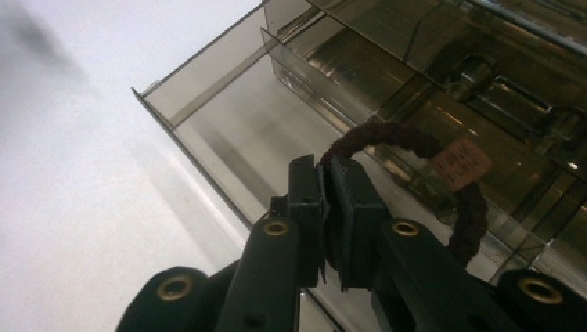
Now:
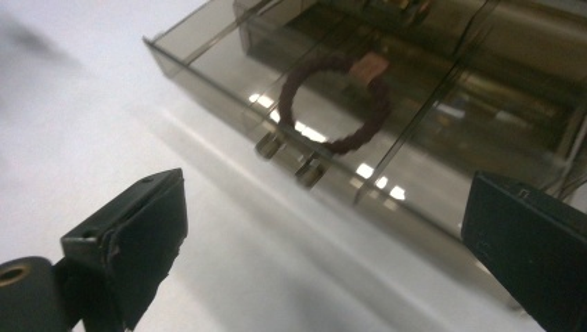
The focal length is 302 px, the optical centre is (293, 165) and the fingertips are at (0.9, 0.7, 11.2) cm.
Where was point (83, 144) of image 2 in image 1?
[76, 191]
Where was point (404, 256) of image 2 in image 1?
out of view
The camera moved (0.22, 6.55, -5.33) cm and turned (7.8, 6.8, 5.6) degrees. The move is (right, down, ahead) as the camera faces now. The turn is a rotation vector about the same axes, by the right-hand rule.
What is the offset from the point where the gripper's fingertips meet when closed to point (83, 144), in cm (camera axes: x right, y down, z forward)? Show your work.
In image 1: (76, 191)
Lens distortion: small
With the camera's turn undone = (76, 191) rotated by (-7.8, -6.8, -5.6) degrees = (15, 264)
Shift in y = 264 - 144 = 120 px
Pixels from centre = 264 - 165 = 99 px
Depth = (focal length * move down - pixels from centre * move ahead) / shift = (302 * 6.55 - 99 * (-5.33)) / 120 = (1978.1 - (-527.67)) / 120 = 2505.77 / 120 = 20.9 cm
Right of the camera = (x - centre x) * depth / focal length = (83 - 293) * 20.9 / 302 = -14.5 cm
Down from the camera = (y - centre y) * depth / focal length = (144 - 165) * 20.9 / 302 = -1.5 cm
From the fingertips = (right, down, depth) - fingertips = (-14.5, -1.5, 20.9) - (0.9, 0.7, 11.2) = (-15.4, -2.2, 9.7) cm
Would closing now pinch that exact spot? no
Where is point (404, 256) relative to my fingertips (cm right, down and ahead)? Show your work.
In image 1: out of view, so can't triangulate
Depth ≈ 16.2 cm
Right of the camera = (x - centre x) * depth / focal length = (404 - 293) * 16.2 / 302 = 6.0 cm
Down from the camera = (y - centre y) * depth / focal length = (256 - 165) * 16.2 / 302 = 4.9 cm
From the fingertips = (right, down, depth) - fingertips = (6.0, 4.9, 16.2) - (0.9, 0.7, 11.2) = (5.1, 4.2, 5.0) cm
Would closing now pinch that exact spot? no
